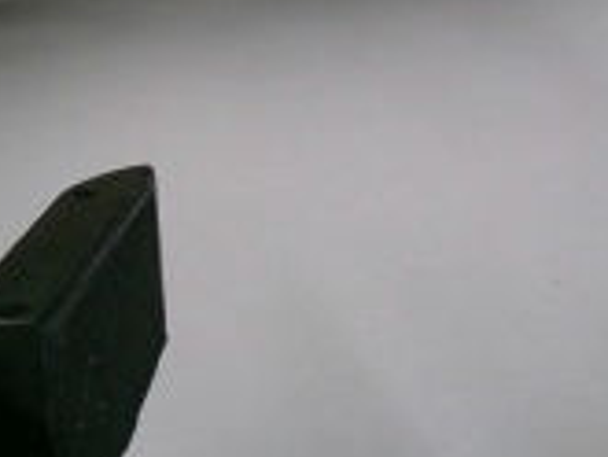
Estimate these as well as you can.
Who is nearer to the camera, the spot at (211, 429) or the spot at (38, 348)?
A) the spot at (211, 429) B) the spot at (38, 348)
B)

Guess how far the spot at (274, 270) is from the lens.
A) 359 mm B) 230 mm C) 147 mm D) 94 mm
B)

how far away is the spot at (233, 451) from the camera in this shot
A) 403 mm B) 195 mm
B)

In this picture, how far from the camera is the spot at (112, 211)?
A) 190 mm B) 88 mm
B)

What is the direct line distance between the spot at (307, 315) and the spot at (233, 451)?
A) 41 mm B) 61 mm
A)

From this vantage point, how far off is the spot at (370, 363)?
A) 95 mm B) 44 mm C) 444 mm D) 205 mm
D)

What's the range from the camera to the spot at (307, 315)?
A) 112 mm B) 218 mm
B)

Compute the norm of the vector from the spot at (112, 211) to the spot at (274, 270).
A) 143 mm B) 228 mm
A)

